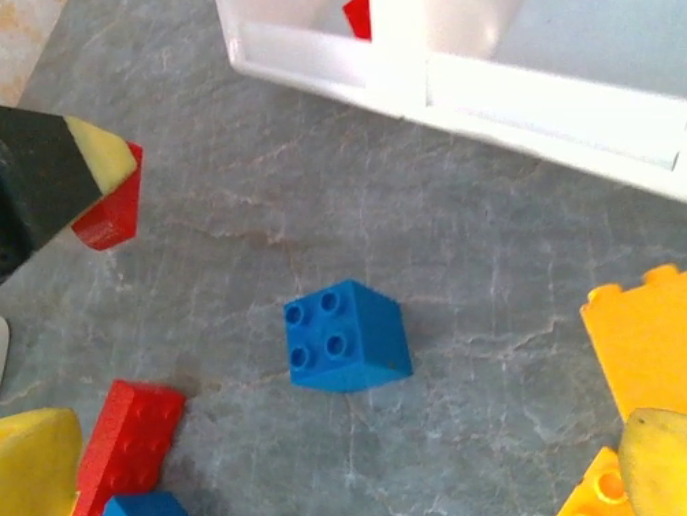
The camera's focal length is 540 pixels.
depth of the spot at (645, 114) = 152 mm
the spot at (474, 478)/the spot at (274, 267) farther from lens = the spot at (274, 267)
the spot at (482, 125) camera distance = 191 mm
